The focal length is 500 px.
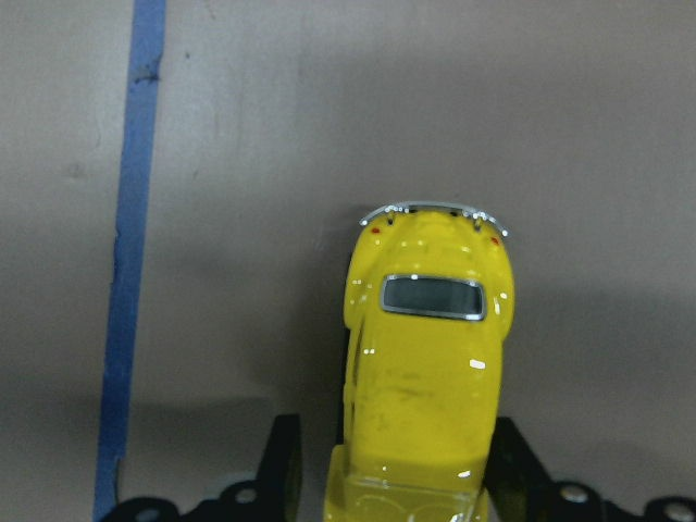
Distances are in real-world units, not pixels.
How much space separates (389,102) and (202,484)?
5.75 inches

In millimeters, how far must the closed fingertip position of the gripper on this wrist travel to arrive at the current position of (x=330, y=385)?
27

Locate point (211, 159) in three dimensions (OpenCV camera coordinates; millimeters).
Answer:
(-46, -33, 164)

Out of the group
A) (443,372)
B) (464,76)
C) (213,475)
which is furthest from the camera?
(213,475)

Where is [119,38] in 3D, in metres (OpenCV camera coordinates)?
(-0.075, -0.071, 0.161)

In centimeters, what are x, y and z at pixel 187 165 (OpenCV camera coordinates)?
(-5.4, -3.1, 16.5)

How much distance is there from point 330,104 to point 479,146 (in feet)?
0.16

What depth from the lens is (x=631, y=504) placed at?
0.17 m

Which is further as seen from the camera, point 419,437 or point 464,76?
point 464,76

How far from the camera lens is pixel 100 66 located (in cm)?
16.3

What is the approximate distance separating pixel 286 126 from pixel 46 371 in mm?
120

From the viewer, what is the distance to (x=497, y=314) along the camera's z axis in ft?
0.46

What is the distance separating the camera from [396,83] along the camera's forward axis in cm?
15.8

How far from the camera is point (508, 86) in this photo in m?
0.16

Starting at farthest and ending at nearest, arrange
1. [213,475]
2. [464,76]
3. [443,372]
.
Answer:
1. [213,475]
2. [464,76]
3. [443,372]

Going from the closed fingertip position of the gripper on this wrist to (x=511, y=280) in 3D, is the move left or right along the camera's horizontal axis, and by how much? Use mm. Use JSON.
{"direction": "right", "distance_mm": 35}

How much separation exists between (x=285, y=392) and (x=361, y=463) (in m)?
0.05

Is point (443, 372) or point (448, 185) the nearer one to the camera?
point (443, 372)

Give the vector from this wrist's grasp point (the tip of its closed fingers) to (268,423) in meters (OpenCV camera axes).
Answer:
(-0.041, -0.002, 0.014)

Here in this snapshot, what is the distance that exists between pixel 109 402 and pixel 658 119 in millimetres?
204

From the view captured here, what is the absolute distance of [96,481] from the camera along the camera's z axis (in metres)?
0.18

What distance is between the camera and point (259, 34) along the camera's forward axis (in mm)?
159

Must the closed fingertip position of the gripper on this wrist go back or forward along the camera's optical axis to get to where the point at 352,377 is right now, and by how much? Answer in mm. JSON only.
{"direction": "back", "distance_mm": 22}

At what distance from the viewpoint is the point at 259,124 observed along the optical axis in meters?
0.16

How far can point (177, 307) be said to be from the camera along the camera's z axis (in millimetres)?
171

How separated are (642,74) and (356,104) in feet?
0.29
